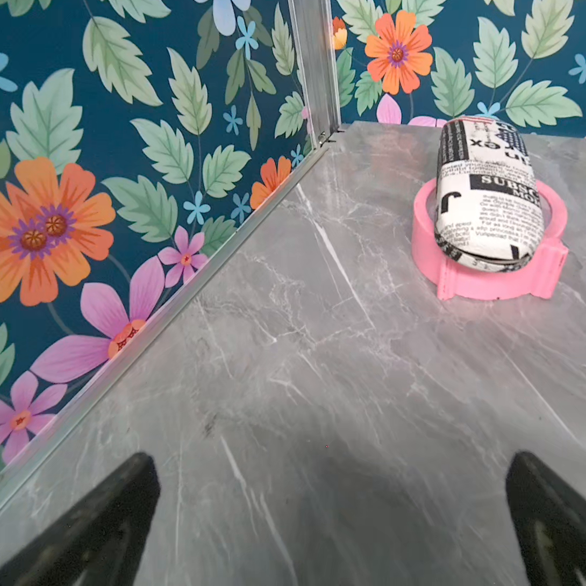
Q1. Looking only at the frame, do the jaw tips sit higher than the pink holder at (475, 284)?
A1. no

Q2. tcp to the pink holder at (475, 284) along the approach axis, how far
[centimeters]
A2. 15.2 centimeters

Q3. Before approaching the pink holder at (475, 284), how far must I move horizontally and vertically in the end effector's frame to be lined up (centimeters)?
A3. 9.4 centimeters to the right and 3.4 centimeters down

